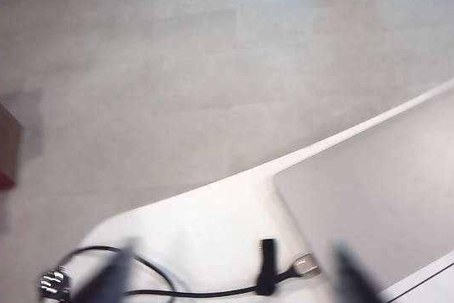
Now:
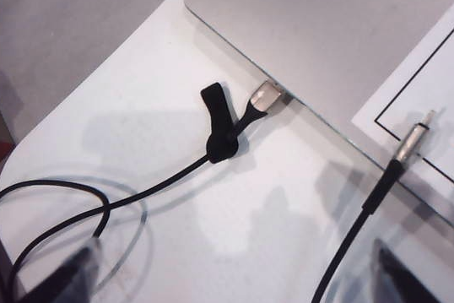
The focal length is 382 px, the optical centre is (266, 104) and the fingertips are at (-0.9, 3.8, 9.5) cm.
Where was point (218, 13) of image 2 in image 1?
[292, 196]
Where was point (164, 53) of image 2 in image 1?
[242, 202]
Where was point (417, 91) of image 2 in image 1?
out of view
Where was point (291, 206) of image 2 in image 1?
out of view
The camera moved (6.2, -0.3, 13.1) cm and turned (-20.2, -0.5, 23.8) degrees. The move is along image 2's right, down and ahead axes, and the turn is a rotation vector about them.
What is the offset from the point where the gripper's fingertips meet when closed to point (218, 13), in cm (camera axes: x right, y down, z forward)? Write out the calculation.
Match in image 1: (292, 196)
Lens distortion: small
With the camera's turn undone = (292, 196) rotated by (20.2, 0.5, -23.8) degrees = (302, 45)
Disparity in x = 302 - 218 = 84 px
Pixels from centre = 302 - 266 = 36 px
Depth = (focal length * move right - pixels from centre * move ahead) / disparity = (382 * 6.2 - 36 * 13.1) / 84 = (2368.4 - 471.6) / 84 = 1896.8 / 84 = 22.6 cm
Right of the camera = (x - centre x) * depth / focal length = (218 - 266) * 22.6 / 382 = -2.8 cm
Down from the camera = (y - centre y) * depth / focal length = (13 - 104) * 22.6 / 382 = -5.4 cm
Offset = (right, down, depth) - fingertips = (-2.8, -5.4, 22.6) - (-0.9, 3.8, 9.5) = (-1.9, -9.2, 13.1) cm
Between the fingers? no
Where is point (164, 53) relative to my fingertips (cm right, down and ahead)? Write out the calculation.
Match in image 1: (242, 202)
Lens distortion: small
With the camera's turn undone = (242, 202) rotated by (20.2, 0.5, -23.8) degrees = (259, 70)
Disparity in x = 259 - 164 = 95 px
Pixels from centre = 259 - 266 = -7 px
Depth = (focal length * move right - pixels from centre * move ahead) / disparity = (382 * 6.2 - (-7) * 13.1) / 95 = (2368.4 - (-91.7)) / 95 = 2460.1 / 95 = 25.9 cm
Right of the camera = (x - centre x) * depth / focal length = (164 - 266) * 25.9 / 382 = -6.9 cm
Down from the camera = (y - centre y) * depth / focal length = (53 - 104) * 25.9 / 382 = -3.5 cm
Offset = (right, down, depth) - fingertips = (-6.9, -3.5, 25.9) - (-0.9, 3.8, 9.5) = (-6.0, -7.3, 16.4) cm
Between the fingers? no
